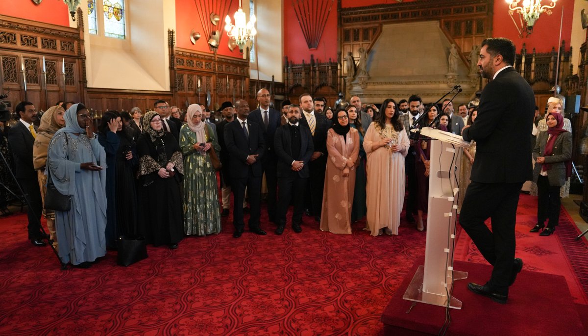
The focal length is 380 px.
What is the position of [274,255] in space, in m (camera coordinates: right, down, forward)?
(-0.21, 0.92, 3.98)

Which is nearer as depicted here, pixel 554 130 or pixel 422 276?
pixel 422 276

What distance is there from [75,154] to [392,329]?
312 cm

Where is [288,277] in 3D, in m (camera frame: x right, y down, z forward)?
(-0.05, 0.99, 3.46)

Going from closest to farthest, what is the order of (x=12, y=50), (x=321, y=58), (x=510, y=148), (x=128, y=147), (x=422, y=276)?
(x=510, y=148) → (x=422, y=276) → (x=128, y=147) → (x=12, y=50) → (x=321, y=58)

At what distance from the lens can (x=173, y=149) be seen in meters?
4.28

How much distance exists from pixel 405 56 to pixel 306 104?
864 centimetres

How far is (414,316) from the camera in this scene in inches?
92.2

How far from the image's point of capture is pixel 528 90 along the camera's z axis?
7.42 ft

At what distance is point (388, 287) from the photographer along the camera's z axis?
3.25 m

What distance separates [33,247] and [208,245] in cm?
196

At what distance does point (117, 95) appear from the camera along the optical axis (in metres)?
9.32

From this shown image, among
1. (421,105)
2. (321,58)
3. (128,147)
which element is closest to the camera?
(128,147)

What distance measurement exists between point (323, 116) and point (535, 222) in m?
3.21

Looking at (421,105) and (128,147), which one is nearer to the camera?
(128,147)

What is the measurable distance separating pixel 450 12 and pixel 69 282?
502 inches

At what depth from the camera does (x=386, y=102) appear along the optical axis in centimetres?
459

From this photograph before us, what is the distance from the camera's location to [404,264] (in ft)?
12.3

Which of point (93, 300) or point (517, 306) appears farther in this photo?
point (93, 300)

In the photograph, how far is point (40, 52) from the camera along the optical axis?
785cm

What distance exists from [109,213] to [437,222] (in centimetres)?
334

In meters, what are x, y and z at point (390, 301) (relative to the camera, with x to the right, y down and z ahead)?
(0.64, 0.89, 2.54)

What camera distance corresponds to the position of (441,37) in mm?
12227
